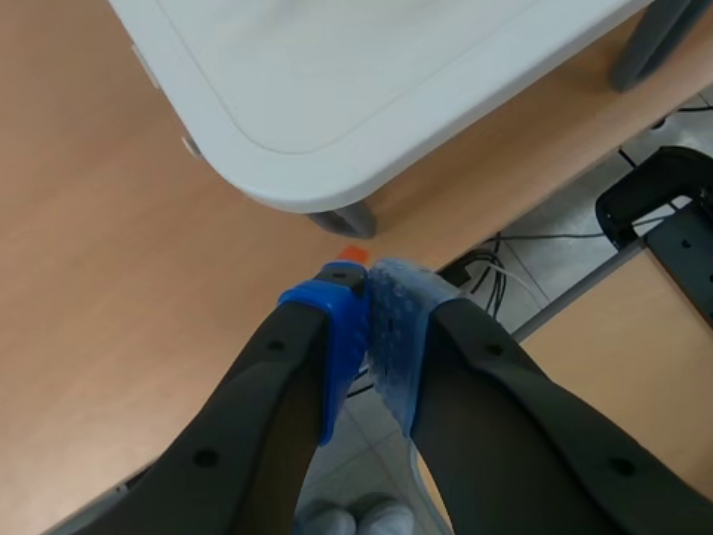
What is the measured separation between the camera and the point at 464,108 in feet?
0.867

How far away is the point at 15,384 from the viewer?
0.526m

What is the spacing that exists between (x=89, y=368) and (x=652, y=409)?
1.526 feet

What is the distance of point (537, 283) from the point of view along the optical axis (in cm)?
104.9

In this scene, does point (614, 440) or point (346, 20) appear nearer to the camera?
point (614, 440)

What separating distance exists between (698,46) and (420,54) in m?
0.309

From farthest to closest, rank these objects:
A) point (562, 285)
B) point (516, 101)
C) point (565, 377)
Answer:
point (562, 285) → point (516, 101) → point (565, 377)

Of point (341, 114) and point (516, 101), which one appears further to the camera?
point (516, 101)

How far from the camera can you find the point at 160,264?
1.693 feet

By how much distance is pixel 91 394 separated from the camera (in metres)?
0.514

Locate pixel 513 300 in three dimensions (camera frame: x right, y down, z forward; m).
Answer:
(0.276, 0.058, 1.053)

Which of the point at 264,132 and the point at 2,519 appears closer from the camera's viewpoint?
the point at 264,132

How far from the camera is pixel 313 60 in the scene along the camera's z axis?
270 millimetres

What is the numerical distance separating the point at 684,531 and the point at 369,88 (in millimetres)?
236

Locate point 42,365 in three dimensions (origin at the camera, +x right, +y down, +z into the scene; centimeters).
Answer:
(-29.4, 9.2, 52.4)

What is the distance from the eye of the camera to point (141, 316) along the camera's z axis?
51.4 cm

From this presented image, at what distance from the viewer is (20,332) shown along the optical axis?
0.531m

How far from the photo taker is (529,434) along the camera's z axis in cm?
7.7

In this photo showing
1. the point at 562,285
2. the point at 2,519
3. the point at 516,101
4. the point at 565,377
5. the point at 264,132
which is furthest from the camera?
the point at 562,285

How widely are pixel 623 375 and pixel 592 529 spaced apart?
0.413 m

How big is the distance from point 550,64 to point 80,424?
0.479 m

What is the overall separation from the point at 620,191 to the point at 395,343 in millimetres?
484

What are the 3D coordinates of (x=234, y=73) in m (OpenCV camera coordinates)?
(-0.057, -0.091, 0.270)
